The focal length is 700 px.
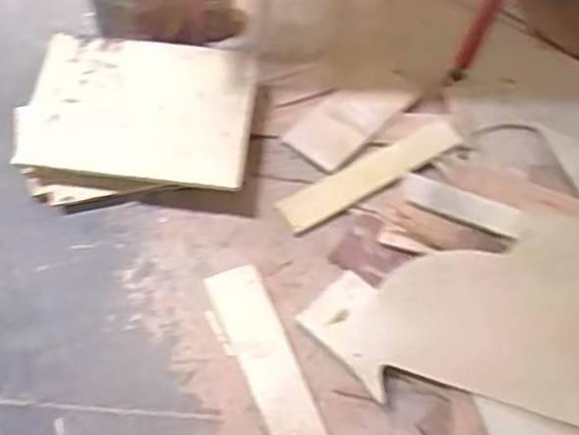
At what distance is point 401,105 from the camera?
169.9 cm

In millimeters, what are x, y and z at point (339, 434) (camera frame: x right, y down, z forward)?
(99, 426, 1362)

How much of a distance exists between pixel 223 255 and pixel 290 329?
0.744 ft

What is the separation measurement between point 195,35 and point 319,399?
37.08 inches

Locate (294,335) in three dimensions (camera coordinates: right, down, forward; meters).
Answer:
(0.011, 0.246, 1.451)

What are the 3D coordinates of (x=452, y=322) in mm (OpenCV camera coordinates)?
(320, 208, 1396)

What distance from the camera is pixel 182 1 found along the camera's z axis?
1.631 m

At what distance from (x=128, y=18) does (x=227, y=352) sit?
2.687 feet

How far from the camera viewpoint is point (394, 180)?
5.241 ft

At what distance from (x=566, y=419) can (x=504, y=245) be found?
0.348 meters

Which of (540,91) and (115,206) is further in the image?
(540,91)

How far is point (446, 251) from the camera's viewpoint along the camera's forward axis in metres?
1.443

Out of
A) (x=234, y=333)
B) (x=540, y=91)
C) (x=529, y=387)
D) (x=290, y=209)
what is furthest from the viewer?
(x=540, y=91)

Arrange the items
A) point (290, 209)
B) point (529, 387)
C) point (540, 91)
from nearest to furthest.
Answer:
point (529, 387) < point (290, 209) < point (540, 91)

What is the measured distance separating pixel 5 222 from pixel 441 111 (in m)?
1.030

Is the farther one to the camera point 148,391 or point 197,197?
point 197,197

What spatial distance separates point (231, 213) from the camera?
1604mm

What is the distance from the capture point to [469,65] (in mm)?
1756

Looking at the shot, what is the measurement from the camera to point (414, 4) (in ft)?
6.456

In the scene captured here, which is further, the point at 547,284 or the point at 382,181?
the point at 382,181

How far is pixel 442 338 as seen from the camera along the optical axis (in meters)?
1.395

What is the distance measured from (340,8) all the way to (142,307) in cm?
98.8

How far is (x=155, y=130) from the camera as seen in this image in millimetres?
1560
